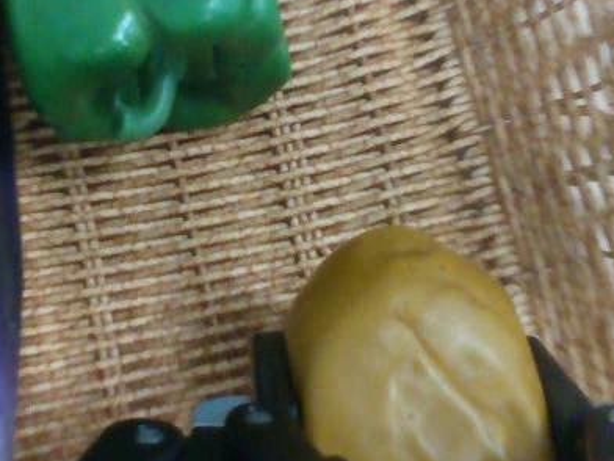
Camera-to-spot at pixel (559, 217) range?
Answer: 25.8cm
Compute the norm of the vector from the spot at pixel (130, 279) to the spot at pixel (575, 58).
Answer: 13.1cm
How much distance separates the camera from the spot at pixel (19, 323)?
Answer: 23.5cm
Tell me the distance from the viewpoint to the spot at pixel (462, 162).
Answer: 26.7cm
